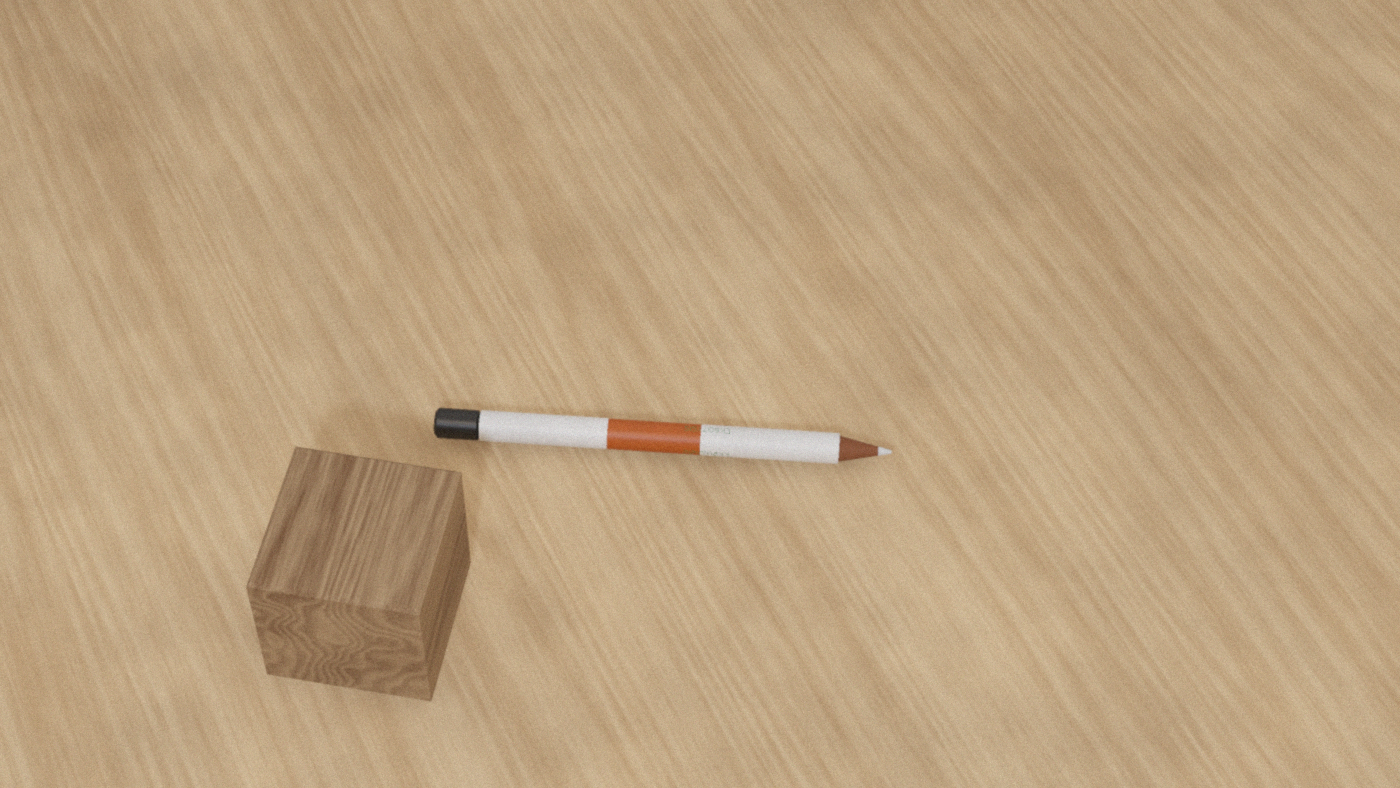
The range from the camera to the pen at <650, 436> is seventy-six centimetres.
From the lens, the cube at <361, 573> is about sixty-eight centimetres away.
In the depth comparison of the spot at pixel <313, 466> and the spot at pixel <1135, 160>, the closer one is the spot at pixel <313, 466>.
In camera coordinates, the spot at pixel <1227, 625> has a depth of seventy-three centimetres.
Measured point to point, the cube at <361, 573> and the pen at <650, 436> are twelve centimetres apart.
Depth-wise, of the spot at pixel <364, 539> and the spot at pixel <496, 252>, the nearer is the spot at pixel <364, 539>.
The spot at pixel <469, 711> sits seventy-one centimetres from the camera.
